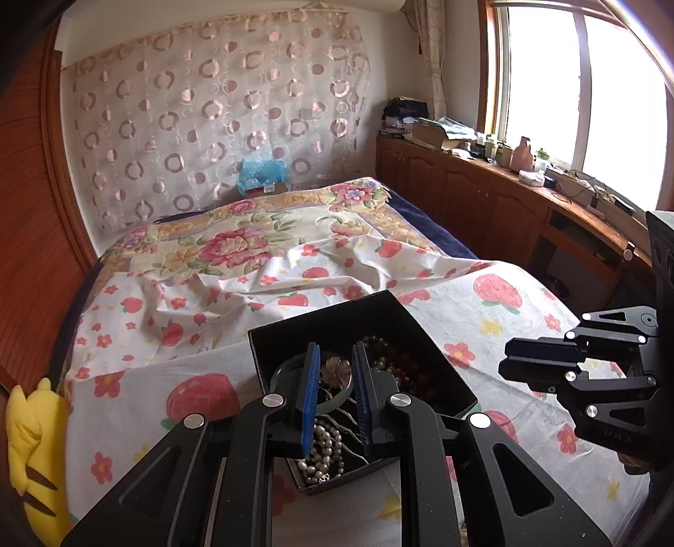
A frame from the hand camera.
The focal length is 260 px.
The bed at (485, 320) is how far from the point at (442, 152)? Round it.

1.50m

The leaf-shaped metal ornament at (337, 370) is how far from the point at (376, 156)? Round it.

2.21m

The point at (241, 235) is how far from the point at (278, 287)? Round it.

0.41m

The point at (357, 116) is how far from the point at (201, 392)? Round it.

2.12m

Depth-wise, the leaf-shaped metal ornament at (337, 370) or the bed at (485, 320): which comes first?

the leaf-shaped metal ornament

